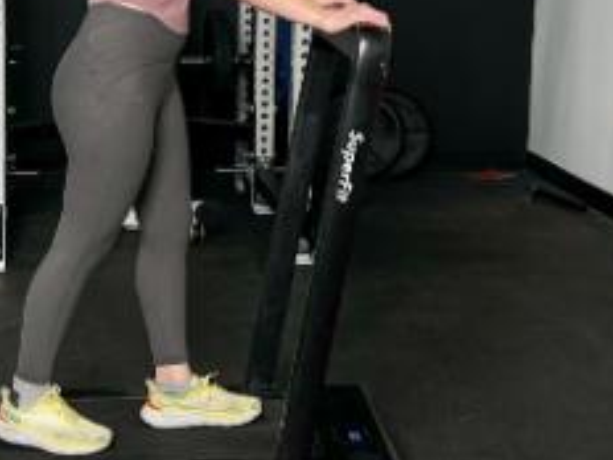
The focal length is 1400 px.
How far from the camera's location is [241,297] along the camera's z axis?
412 cm

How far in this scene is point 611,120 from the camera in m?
5.22

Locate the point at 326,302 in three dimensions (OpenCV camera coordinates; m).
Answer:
(0.03, 0.12, 2.41)

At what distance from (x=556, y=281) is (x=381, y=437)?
1.67 m

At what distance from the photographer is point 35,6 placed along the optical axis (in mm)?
5598

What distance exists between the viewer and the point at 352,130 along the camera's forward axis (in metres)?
2.34

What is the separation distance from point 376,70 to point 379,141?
3.48 meters

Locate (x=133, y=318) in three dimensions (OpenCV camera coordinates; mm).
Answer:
(-481, 245, 3872)

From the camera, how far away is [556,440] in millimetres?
3167

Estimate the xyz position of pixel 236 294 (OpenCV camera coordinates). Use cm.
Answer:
(-21, 19, 414)

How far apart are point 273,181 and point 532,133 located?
1.51 m

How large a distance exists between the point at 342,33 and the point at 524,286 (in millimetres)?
2133

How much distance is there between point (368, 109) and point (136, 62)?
0.46 m

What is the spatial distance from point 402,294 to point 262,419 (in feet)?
4.43

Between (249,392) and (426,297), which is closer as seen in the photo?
(249,392)

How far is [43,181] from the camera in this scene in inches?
217

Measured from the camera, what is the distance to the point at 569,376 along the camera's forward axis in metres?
3.56

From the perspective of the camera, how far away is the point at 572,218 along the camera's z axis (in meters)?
5.23

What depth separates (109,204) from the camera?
8.44 feet
